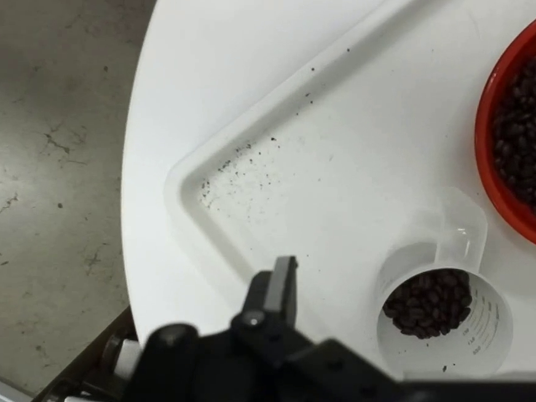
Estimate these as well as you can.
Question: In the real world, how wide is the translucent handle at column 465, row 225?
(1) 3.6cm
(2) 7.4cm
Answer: 1

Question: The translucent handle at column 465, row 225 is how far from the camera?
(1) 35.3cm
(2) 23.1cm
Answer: 1

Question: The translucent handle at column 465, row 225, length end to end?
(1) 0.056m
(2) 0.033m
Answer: 1

